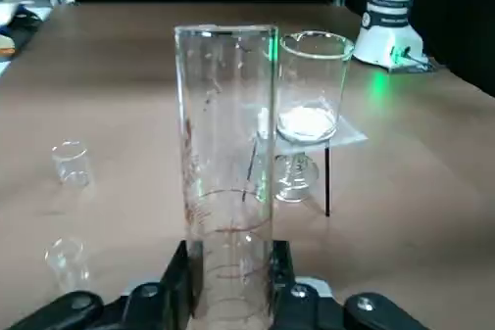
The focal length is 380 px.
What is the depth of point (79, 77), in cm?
90.9
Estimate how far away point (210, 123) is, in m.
0.12
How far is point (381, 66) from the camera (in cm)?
106.8
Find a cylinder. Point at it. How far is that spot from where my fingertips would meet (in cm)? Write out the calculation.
Where the fingertips would meet: pixel (235, 259), depth ≈ 15.6 cm
Cylinder: pixel (226, 63), depth ≈ 11.2 cm
Forward = object depth - fingertip depth = 11.2 - 15.6 = -4.4 cm
Right of the fingertips ≈ 0.0 cm
Down from the fingertips ≈ -7.2 cm
Distance = sqrt(forward^2 + right^2 + down^2) = sqrt((-4.4)^2 + 0.0^2 + (-7.2)^2) = 8.4 cm
